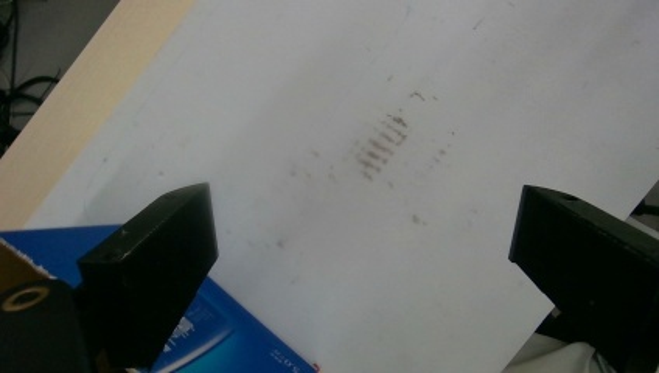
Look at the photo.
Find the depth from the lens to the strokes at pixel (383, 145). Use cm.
Approximately 35.5 centimeters.
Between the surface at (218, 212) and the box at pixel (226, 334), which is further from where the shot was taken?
The surface at (218, 212) is deeper.
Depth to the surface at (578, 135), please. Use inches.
Close to 13.4 inches.
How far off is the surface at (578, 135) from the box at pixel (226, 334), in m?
~0.395 meters
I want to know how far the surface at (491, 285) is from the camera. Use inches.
That's 13.5 inches.
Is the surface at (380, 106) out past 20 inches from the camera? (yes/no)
no
